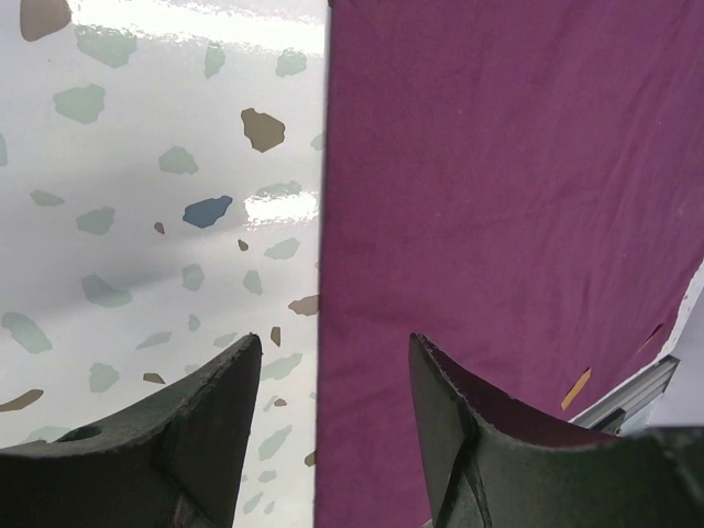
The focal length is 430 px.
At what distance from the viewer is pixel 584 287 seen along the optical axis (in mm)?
401

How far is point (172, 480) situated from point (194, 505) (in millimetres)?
14

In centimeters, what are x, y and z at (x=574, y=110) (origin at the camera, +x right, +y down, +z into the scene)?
(14.1, -10.3, 27.8)

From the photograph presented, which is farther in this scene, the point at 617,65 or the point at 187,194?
the point at 617,65

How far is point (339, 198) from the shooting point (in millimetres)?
197

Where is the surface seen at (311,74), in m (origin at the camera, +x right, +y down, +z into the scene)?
(-0.019, -0.076, 0.168)

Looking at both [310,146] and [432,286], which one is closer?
[310,146]

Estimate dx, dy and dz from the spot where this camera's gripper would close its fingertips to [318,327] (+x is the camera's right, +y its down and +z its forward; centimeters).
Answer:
(-1.3, 0.7, 7.6)

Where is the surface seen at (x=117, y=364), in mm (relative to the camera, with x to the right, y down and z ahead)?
(-96, 39, 169)

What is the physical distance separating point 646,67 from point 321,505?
38.9cm

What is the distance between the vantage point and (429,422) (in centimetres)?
11.2

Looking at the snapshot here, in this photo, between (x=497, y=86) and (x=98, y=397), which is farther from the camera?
(x=497, y=86)

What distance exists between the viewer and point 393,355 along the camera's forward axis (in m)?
0.267

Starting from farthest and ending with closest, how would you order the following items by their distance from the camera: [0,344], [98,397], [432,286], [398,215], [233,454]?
1. [432,286]
2. [398,215]
3. [98,397]
4. [0,344]
5. [233,454]

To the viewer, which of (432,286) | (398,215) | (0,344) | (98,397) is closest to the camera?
(0,344)

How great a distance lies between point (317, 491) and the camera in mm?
280

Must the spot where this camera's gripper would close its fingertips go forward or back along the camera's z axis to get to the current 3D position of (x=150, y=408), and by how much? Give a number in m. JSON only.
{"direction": "back", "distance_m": 0.064}

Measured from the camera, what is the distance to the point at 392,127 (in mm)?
198

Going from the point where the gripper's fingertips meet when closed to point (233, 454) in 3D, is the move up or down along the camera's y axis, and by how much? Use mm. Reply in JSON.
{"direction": "down", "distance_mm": 25}

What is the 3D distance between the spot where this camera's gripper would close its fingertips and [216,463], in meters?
0.060

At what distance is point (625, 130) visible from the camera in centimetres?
32.9

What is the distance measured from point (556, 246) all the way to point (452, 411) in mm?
288

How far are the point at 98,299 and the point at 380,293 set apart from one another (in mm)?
135

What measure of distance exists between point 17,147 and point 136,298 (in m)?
0.063

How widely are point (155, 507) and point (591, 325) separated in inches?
18.58

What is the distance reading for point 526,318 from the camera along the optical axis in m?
0.355

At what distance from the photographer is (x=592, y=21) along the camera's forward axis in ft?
0.830
